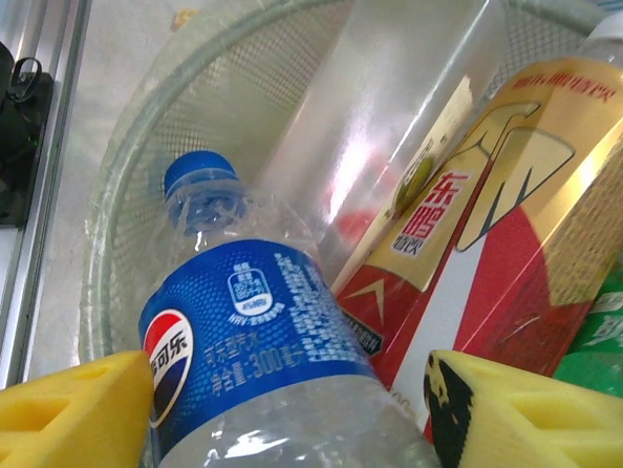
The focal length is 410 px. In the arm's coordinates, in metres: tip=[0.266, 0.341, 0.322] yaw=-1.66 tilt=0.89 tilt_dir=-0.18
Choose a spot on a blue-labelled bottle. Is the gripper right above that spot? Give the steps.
Blue-labelled bottle: pixel (256, 321)
Spot straight below the gripper: (289, 373)
Error right in the image: about -0.008 m
Error up in the image: about 0.009 m
Image right, in the arm's axes = (cos(yaw), sin(yaw)) = (cos(-1.66), sin(-1.66)) = (-0.089, -0.996)
Image up, in the arm's axes = (-sin(yaw), cos(yaw)) = (0.996, -0.089)
Move = error right * image right + error up * image up = -0.008 * (-0.089, -0.996) + 0.009 * (0.996, -0.089) = (0.010, 0.007) m
Goal = tip + move = (0.266, 0.341) + (0.010, 0.007) = (0.276, 0.348) m
Length of the move = sqrt(0.010^2 + 0.007^2) = 0.012 m
Lined up (within 0.02 m)? 0.012 < 0.02, so yes
